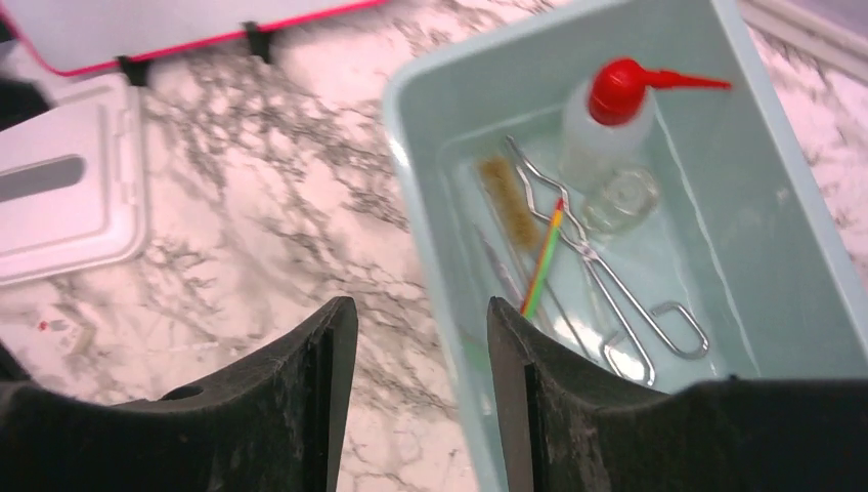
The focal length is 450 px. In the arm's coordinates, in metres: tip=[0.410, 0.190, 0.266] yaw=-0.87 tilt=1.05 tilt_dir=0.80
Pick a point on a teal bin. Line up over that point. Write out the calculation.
Teal bin: pixel (733, 251)
Spot straight below the gripper: (472, 313)
Gap right in the image: about 0.179 m
Gap up in the image: about 0.040 m
Image right, in the arm's axes = (cos(yaw), sin(yaw)) = (cos(-0.87), sin(-0.87)) = (0.645, -0.764)
Image up, in the arm's axes = (-sin(yaw), cos(yaw)) = (0.764, 0.645)
Move = gap right * image right + gap up * image up = 0.179 * (0.645, -0.764) + 0.040 * (0.764, 0.645) = (0.146, -0.111) m
New position = tip + move = (0.410, 0.190) + (0.146, -0.111) = (0.556, 0.079) m
Distance to move = sqrt(0.146^2 + (-0.111)^2) = 0.183 m
Already lined up (within 0.02 m)? 0.183 >= 0.02, so no
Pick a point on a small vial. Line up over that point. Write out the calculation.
Small vial: pixel (619, 204)
Spot straight below the gripper: (472, 313)
Gap right in the image: about 0.102 m
Gap up in the image: about 0.072 m
Image right, in the arm's axes = (cos(yaw), sin(yaw)) = (cos(-0.87), sin(-0.87)) = (0.645, -0.764)
Image up, in the arm's axes = (-sin(yaw), cos(yaw)) = (0.764, 0.645)
Move = gap right * image right + gap up * image up = 0.102 * (0.645, -0.764) + 0.072 * (0.764, 0.645) = (0.121, -0.031) m
New position = tip + move = (0.410, 0.190) + (0.121, -0.031) = (0.531, 0.159) m
Distance to move = sqrt(0.121^2 + (-0.031)^2) = 0.125 m
Already lined up (within 0.02 m)? 0.125 >= 0.02, so no
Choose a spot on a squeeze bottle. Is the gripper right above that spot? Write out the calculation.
Squeeze bottle: pixel (610, 108)
Spot straight below the gripper: (472, 313)
Gap right in the image: about 0.092 m
Gap up in the image: about 0.120 m
Image right, in the arm's axes = (cos(yaw), sin(yaw)) = (cos(-0.87), sin(-0.87)) = (0.645, -0.764)
Image up, in the arm's axes = (-sin(yaw), cos(yaw)) = (0.764, 0.645)
Move = gap right * image right + gap up * image up = 0.092 * (0.645, -0.764) + 0.120 * (0.764, 0.645) = (0.151, 0.007) m
New position = tip + move = (0.410, 0.190) + (0.151, 0.007) = (0.561, 0.197) m
Distance to move = sqrt(0.151^2 + 0.007^2) = 0.151 m
Lined up (within 0.02 m)? 0.151 >= 0.02, so no
